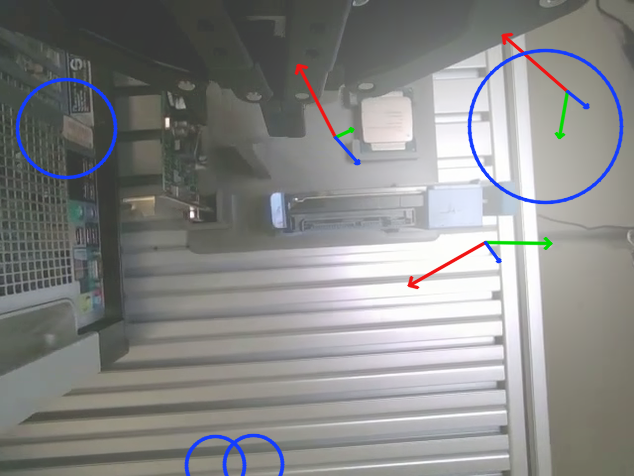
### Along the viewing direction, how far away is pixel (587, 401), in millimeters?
1232

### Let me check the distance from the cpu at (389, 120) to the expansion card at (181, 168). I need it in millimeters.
170

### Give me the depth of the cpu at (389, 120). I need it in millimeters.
323

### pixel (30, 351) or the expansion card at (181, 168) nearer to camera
pixel (30, 351)

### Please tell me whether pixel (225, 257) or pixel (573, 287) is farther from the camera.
pixel (573, 287)

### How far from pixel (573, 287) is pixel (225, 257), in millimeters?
1269

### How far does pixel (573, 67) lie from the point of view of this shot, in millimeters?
1224

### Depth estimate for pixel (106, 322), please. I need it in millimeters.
305

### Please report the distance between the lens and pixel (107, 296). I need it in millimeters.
318

